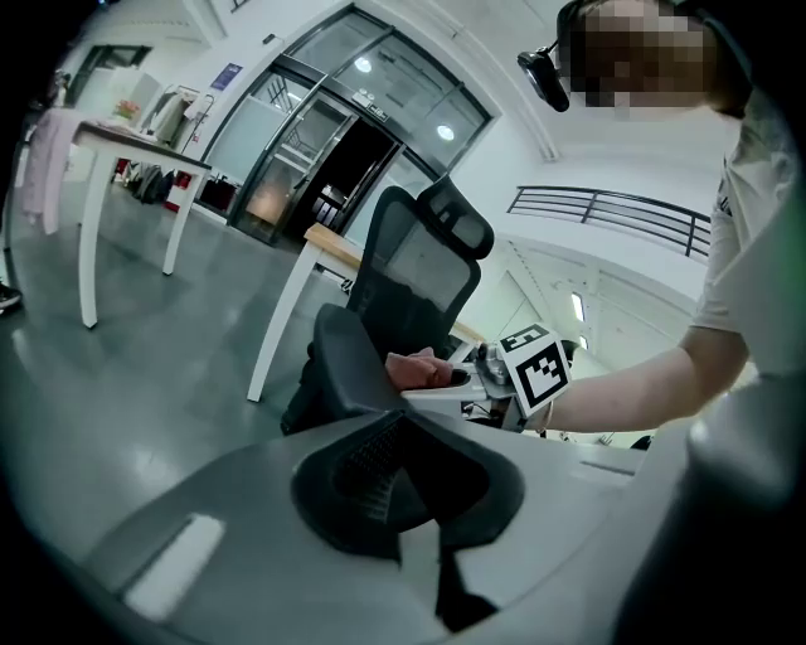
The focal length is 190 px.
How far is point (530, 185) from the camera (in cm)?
269.5
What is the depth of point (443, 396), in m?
0.190
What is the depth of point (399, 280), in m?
0.556
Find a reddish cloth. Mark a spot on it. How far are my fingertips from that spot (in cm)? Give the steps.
Where the fingertips would meet: at (414, 406), depth ≈ 11.0 cm
Reddish cloth: at (418, 371), depth ≈ 20.9 cm
Ahead = object depth − fingertip depth = 20.9 − 11.0 = 9.9 cm
Right of the fingertips ≈ 1.1 cm
Down from the fingertips ≈ 0.5 cm
Straight-line distance = √(ahead² + right² + down²) = √(9.9² + 1.1² + 0.5²) = 10.0 cm
